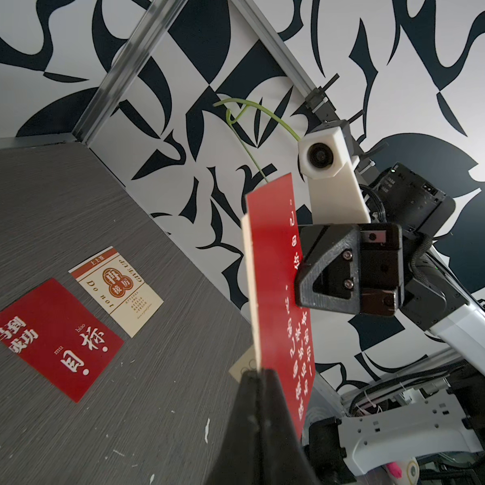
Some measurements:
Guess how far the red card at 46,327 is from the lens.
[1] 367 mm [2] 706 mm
1
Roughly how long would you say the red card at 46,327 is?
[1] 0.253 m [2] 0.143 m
2
